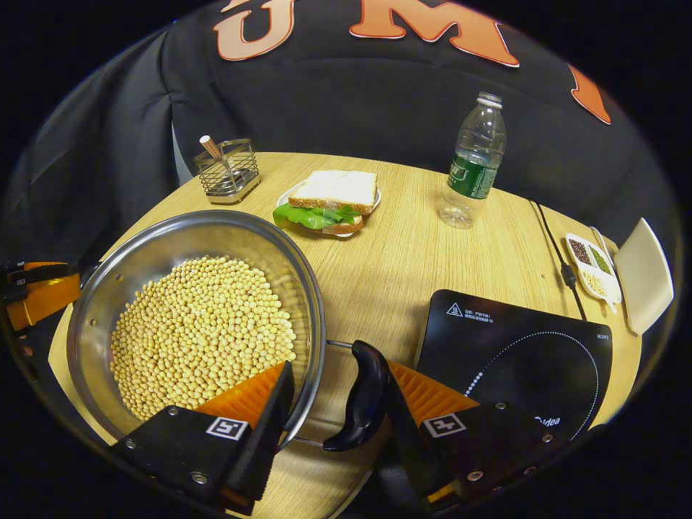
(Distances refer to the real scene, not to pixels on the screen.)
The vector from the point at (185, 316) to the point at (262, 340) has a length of 8.7 centimetres.
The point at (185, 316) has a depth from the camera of 18.3 centimetres.
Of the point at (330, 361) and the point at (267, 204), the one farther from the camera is the point at (267, 204).
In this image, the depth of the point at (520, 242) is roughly 28.2 centimetres.
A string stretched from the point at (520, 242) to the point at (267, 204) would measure 39.9 centimetres.
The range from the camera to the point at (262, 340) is 17.2 centimetres.
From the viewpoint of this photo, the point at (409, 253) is 26.4 centimetres away.
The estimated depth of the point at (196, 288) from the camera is 20.3 centimetres.
